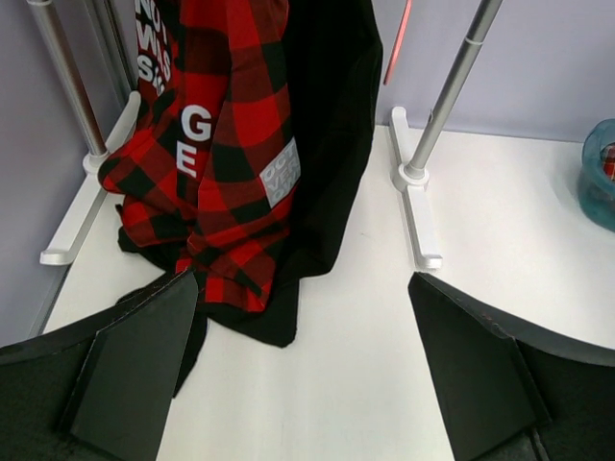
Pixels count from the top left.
For this image, determine the depth of the spot at pixel column 564, row 222. I need it in cm. 63.9
Report the point-to-point distance between the spot at pixel column 387, row 90 and the spot at pixel column 386, row 440. I need it in cm. 59.2
Report the depth value at the spot at pixel column 318, row 317. I need it in cm. 48.7
I want to know how far the spot at pixel column 386, row 440 is from the camera. I need it in cm. 40.9
Distance of the spot at pixel column 387, row 90 from the lens? I need it in cm. 71.5
How far is the spot at pixel column 322, row 300 from where the picture was taken? I need it in cm. 50.2
What's the distance from my viewpoint to the spot at pixel column 557, row 67? I need it in cm. 68.0
